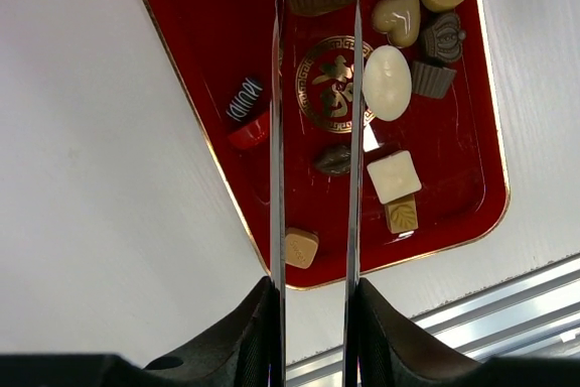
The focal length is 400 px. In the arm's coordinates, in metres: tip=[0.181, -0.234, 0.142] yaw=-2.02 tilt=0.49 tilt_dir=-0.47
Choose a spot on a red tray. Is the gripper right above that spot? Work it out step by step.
Red tray: at (458, 204)
Spot straight below the gripper: (314, 197)
Offset right in the image ≈ 0.098 m
Offset up in the image ≈ -0.005 m
Image right, in the arm's axes = (cos(yaw), sin(yaw)) = (cos(-2.02), sin(-2.02)) = (-0.434, -0.901)
Image up, in the arm's axes = (-sin(yaw), cos(yaw)) = (0.901, -0.434)
Move = offset right * image right + offset up * image up = 0.098 * (-0.434, -0.901) + (-0.005) * (0.901, -0.434) = (-0.047, -0.086) m
New position = tip + move = (0.181, -0.234) + (-0.047, -0.086) = (0.134, -0.320) m
Distance to move = sqrt((-0.047)^2 + (-0.086)^2) = 0.098 m
Lined up (within 0.02 m)? 0.098 >= 0.02, so no
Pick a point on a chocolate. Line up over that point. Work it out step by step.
Chocolate: at (388, 82)
Spot straight below the gripper: (314, 197)
Offset right in the image ≈ 0.042 m
Offset up in the image ≈ 0.072 m
Image right, in the arm's axes = (cos(yaw), sin(yaw)) = (cos(-2.02), sin(-2.02)) = (-0.434, -0.901)
Image up, in the arm's axes = (-sin(yaw), cos(yaw)) = (0.901, -0.434)
Move = offset right * image right + offset up * image up = 0.042 * (-0.434, -0.901) + 0.072 * (0.901, -0.434) = (0.047, -0.069) m
New position = tip + move = (0.181, -0.234) + (0.047, -0.069) = (0.228, -0.303) m
Distance to move = sqrt(0.047^2 + (-0.069)^2) = 0.083 m
Lined up before moving (within 0.02 m)? 0.083 >= 0.02, so no
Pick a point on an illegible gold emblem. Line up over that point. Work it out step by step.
Illegible gold emblem: at (317, 82)
Spot straight below the gripper: (314, 197)
Offset right in the image ≈ 0.003 m
Offset up in the image ≈ 0.072 m
Image right, in the arm's axes = (cos(yaw), sin(yaw)) = (cos(-2.02), sin(-2.02)) = (-0.434, -0.901)
Image up, in the arm's axes = (-sin(yaw), cos(yaw)) = (0.901, -0.434)
Move = offset right * image right + offset up * image up = 0.003 * (-0.434, -0.901) + 0.072 * (0.901, -0.434) = (0.064, -0.034) m
New position = tip + move = (0.181, -0.234) + (0.064, -0.034) = (0.245, -0.268) m
Distance to move = sqrt(0.064^2 + (-0.034)^2) = 0.072 m
Lined up before moving (within 0.02 m)? 0.072 >= 0.02, so no
